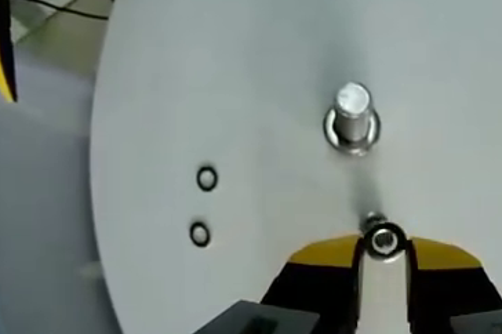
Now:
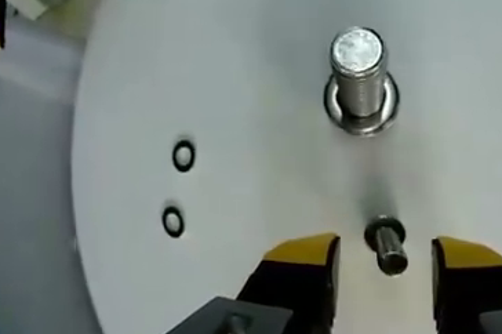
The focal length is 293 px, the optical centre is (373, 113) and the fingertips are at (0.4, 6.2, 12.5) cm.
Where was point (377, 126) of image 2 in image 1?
[365, 147]
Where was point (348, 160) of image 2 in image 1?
[343, 176]
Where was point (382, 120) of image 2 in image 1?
[369, 142]
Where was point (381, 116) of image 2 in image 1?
[368, 139]
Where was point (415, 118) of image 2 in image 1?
[395, 139]
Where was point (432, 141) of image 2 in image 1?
[409, 157]
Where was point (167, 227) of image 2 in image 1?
[195, 239]
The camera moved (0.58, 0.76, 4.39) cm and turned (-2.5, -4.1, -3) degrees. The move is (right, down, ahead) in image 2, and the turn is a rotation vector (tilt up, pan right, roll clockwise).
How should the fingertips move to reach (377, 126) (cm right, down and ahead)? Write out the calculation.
In image 1: (365, 147)
Lens distortion: small
Corrected for the turn = (365, 147) rotated by (2.5, 4.1, 3) degrees = (385, 134)
Disparity in x = 385 - 377 = 8 px, too small to triangulate
Depth by eye ~ 13.8 cm
Right of the camera = (x - centre x) * depth / focal length = (377 - 373) * 13.8 / 293 = 0.2 cm
Down from the camera = (y - centre y) * depth / focal length = (126 - 113) * 13.8 / 293 = 0.6 cm
Offset = (right, down, depth) - fingertips = (0.2, 0.6, 13.8) - (0.4, 6.2, 12.5) = (-0.2, -5.6, 1.3) cm
Between the fingers? no
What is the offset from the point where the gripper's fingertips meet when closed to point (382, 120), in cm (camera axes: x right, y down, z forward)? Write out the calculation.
In image 1: (369, 142)
Lens distortion: small
Corrected for the turn = (369, 142) rotated by (2.5, 4.1, 3) degrees = (389, 129)
Disparity in y = 129 - 120 = 9 px, too small to triangulate
Depth by eye ~ 13.8 cm
Right of the camera = (x - centre x) * depth / focal length = (382 - 373) * 13.8 / 293 = 0.4 cm
Down from the camera = (y - centre y) * depth / focal length = (120 - 113) * 13.8 / 293 = 0.3 cm
Offset = (right, down, depth) - fingertips = (0.4, 0.3, 13.8) - (0.4, 6.2, 12.5) = (0.0, -5.9, 1.3) cm
Between the fingers? no
